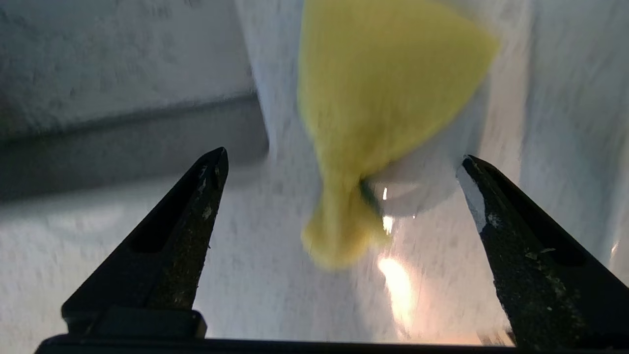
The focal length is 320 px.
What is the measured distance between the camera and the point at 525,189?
12.6cm

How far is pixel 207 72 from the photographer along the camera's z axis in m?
0.116

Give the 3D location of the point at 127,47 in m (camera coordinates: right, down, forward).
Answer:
(-0.068, -0.048, 0.114)

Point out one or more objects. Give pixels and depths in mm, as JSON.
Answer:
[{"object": "sponge", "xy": [378, 98], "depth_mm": 105}]

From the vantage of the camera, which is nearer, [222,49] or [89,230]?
[222,49]

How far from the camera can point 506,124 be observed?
0.119 meters

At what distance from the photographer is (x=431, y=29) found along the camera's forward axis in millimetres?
99

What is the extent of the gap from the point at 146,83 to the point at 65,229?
0.265ft

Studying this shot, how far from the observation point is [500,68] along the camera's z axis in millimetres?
111

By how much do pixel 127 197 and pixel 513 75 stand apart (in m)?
0.161

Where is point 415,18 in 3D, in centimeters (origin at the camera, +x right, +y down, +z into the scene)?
(3.1, -5.0, 9.8)

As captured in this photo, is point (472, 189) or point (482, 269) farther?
point (482, 269)

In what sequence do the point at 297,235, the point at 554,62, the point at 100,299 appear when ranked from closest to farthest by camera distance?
the point at 100,299
the point at 554,62
the point at 297,235

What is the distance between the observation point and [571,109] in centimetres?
9.9

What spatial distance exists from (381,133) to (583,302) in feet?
0.225

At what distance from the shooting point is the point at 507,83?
0.372 ft

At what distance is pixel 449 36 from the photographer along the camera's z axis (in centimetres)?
10.0

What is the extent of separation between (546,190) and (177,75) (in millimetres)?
143
